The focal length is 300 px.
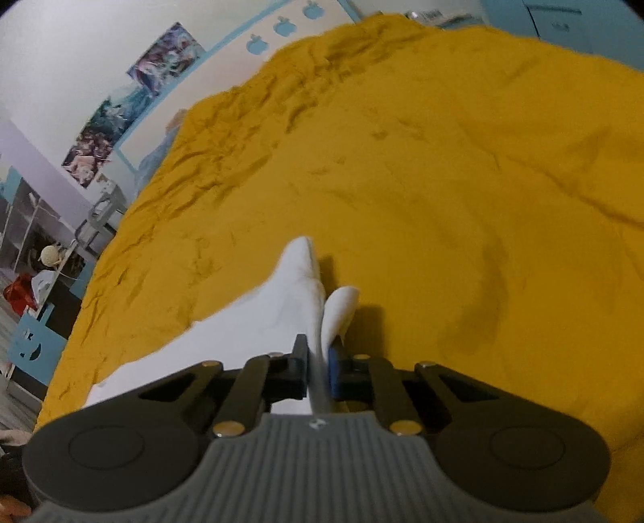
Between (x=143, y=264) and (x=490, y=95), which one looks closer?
(x=490, y=95)

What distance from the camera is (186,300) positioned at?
0.339 m

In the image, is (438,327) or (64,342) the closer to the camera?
(438,327)

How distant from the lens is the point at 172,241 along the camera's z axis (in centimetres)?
58.8

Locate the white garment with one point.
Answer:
(293, 290)

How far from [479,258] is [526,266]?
2.7 centimetres

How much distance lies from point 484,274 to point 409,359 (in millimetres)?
57

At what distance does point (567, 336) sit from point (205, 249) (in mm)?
411

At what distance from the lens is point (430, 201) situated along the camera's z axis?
0.191m

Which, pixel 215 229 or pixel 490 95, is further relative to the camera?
pixel 215 229

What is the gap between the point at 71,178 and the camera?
149.8cm

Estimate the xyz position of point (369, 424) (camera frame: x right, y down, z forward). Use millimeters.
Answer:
(11, 33, 58)

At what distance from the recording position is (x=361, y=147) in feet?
1.012

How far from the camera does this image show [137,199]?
0.994 m

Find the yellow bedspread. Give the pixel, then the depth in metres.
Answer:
[442,160], 0.209 metres

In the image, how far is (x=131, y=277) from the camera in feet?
2.141

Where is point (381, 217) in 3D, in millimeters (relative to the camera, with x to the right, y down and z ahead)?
(47, -40, 214)

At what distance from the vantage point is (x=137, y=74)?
115.7 cm

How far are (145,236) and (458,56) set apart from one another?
94.1 cm
